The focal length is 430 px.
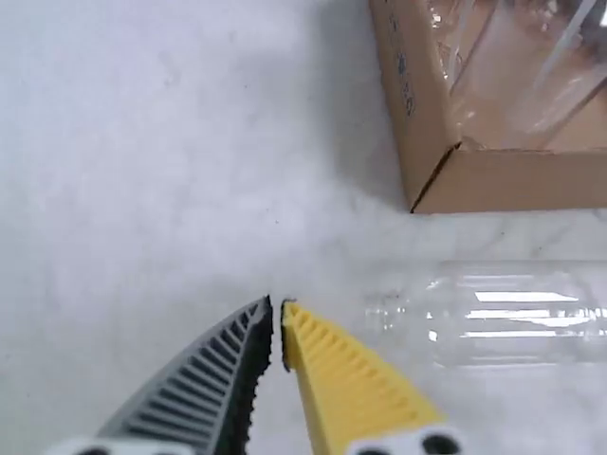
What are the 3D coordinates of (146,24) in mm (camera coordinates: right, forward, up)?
(-82, 223, 106)

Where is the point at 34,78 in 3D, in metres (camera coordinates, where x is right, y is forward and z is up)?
(-0.128, 0.203, 0.071)

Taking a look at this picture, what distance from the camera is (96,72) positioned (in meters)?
0.21

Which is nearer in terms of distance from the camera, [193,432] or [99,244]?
[193,432]

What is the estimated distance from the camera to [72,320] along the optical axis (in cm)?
15.6

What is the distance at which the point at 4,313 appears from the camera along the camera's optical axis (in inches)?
6.13

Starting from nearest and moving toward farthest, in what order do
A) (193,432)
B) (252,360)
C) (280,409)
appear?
1. (193,432)
2. (252,360)
3. (280,409)

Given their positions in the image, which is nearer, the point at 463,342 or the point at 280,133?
the point at 463,342

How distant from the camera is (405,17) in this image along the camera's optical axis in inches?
7.31

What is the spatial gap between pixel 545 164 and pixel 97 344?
0.17 metres

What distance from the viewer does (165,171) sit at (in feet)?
0.61

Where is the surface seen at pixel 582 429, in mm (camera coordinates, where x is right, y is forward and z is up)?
(102, 155, -73)

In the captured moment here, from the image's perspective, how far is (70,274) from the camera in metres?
0.16

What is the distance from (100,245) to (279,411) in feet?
0.31

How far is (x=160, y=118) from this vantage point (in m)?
0.20

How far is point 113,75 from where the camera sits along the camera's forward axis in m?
0.21

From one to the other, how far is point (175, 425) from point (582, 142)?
21.6cm

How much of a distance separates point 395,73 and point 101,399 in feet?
0.59

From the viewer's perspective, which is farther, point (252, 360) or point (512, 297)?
point (512, 297)

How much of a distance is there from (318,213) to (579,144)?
0.13 metres

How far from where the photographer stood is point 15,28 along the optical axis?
0.21 meters

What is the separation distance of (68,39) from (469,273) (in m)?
0.22

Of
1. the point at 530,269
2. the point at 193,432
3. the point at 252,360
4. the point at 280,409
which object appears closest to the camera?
the point at 193,432
